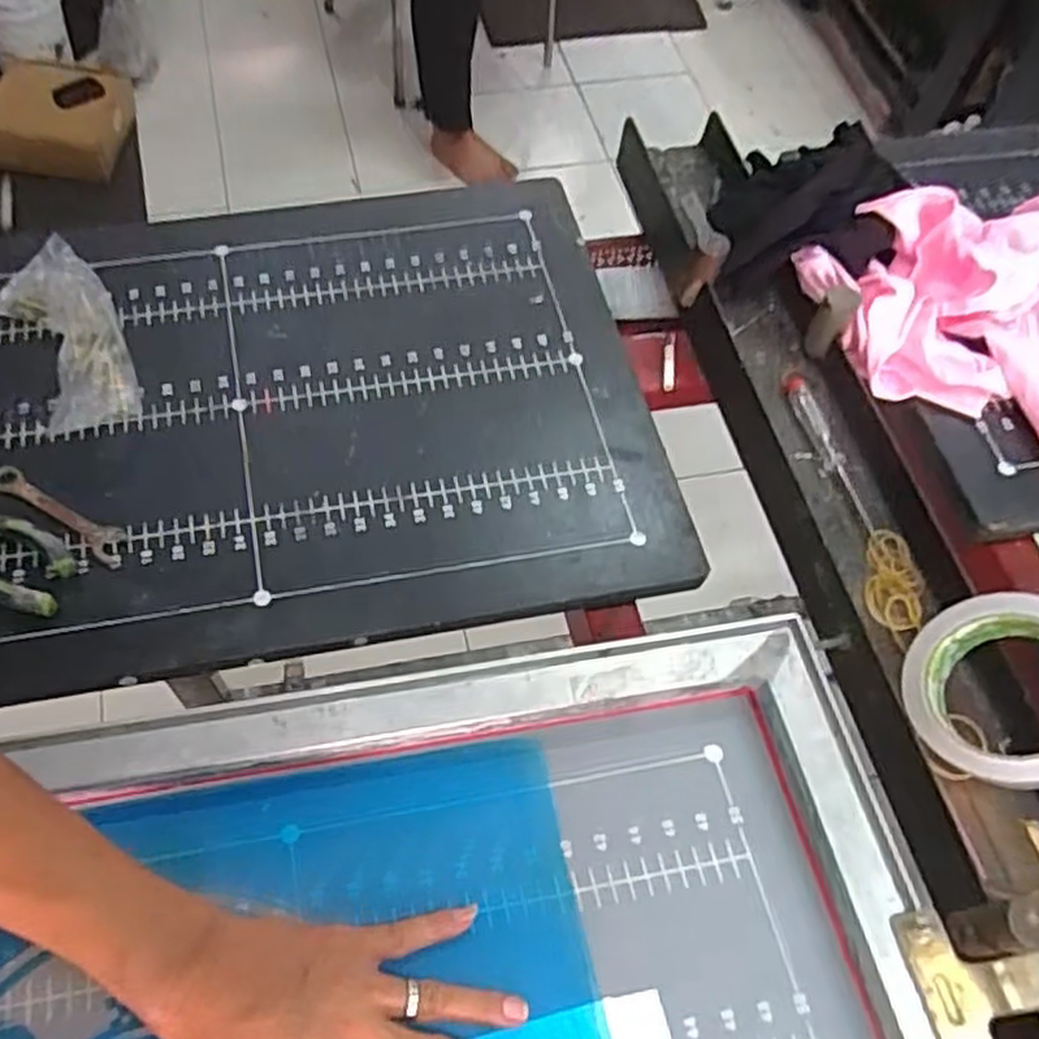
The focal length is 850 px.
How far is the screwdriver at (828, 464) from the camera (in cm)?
59.9
